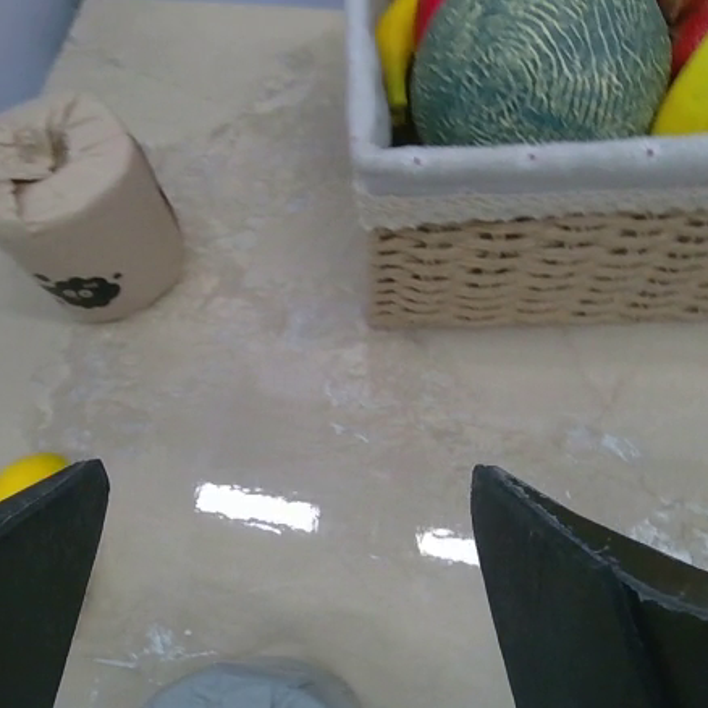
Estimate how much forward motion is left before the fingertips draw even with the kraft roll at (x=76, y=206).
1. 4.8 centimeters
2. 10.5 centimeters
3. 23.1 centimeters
3
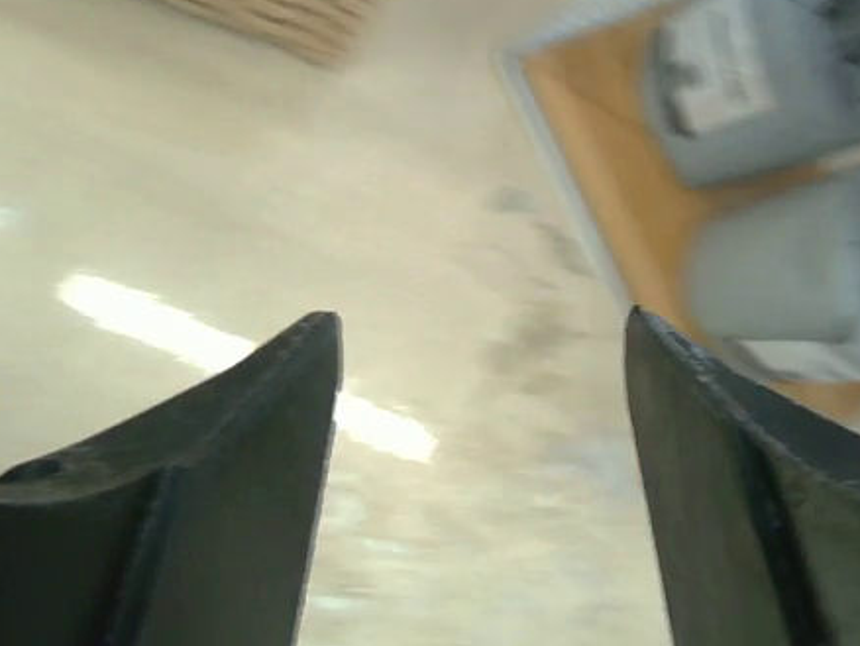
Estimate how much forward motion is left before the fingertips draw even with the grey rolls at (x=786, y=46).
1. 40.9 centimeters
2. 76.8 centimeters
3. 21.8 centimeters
3
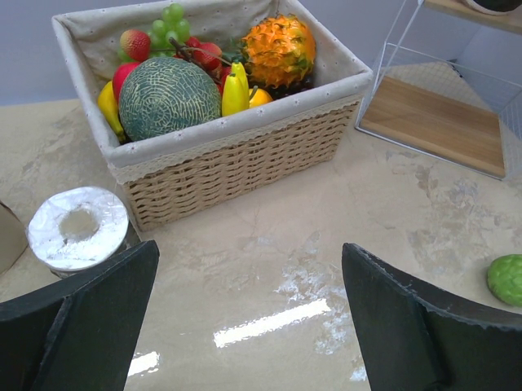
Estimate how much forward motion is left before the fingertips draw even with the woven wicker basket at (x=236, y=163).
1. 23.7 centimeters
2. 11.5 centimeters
1
